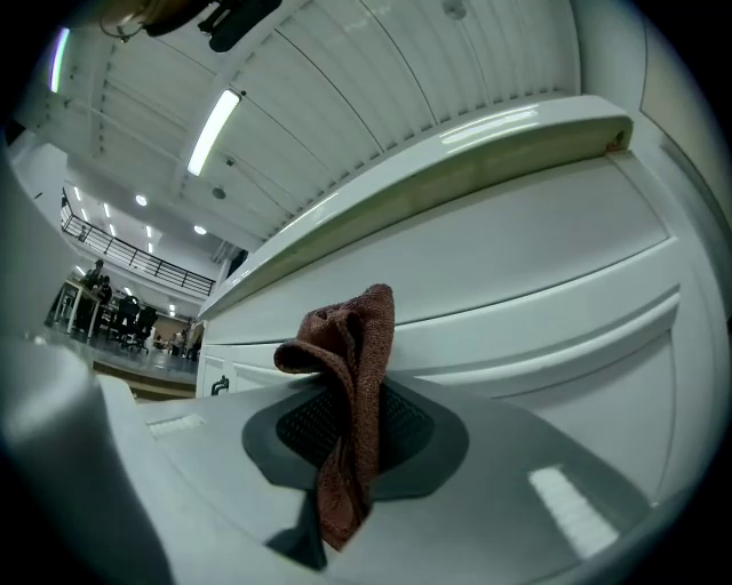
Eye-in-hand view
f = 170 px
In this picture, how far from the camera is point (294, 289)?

219 millimeters

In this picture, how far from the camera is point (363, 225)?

165 millimeters

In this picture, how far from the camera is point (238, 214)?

2550 millimeters

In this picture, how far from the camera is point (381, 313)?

99 millimeters

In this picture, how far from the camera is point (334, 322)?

94 millimeters

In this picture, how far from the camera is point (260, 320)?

249 millimeters

